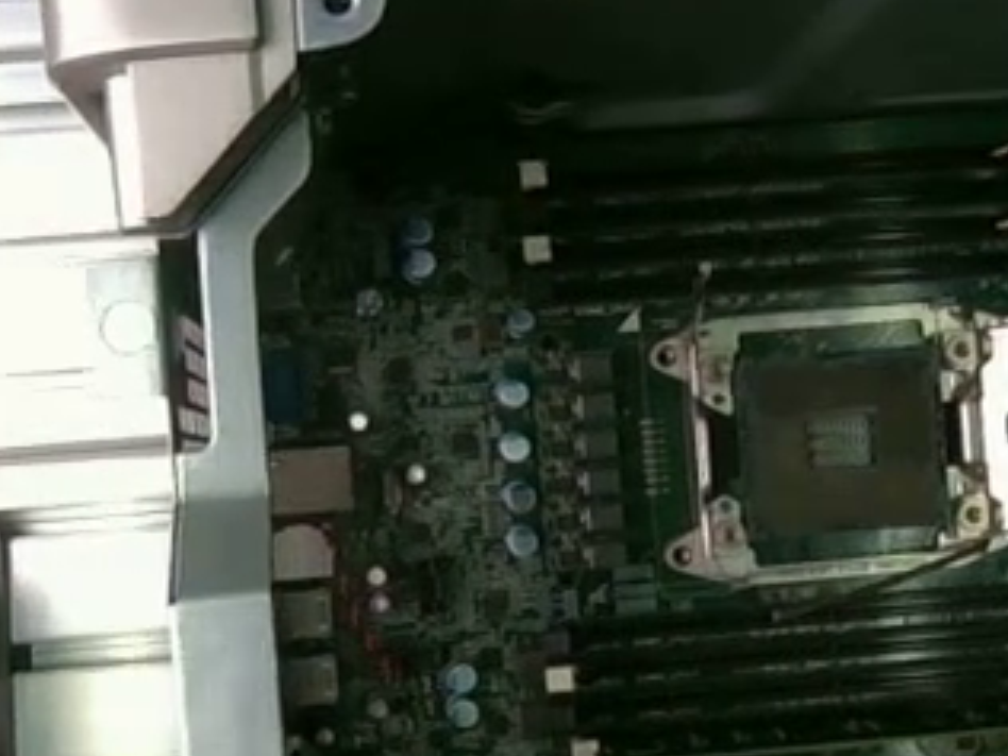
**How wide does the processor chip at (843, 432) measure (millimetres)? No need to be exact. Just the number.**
57

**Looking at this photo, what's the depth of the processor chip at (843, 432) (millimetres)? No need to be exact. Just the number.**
353

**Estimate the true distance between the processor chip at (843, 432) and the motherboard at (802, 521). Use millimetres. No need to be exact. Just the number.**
28

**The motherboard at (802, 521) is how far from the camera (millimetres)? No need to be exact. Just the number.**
353

